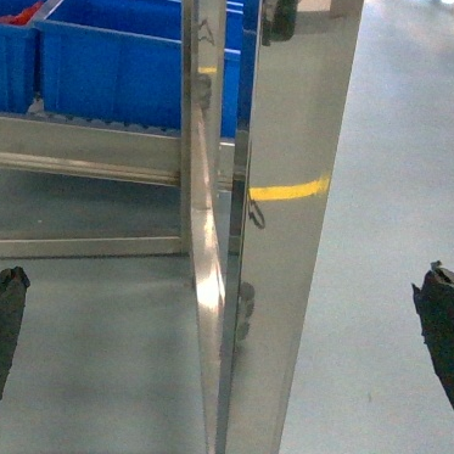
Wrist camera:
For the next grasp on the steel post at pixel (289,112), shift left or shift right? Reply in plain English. Aligning the TCP with the steel post at pixel (289,112) requires a shift to the right.
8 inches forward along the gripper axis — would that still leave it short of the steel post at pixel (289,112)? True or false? False
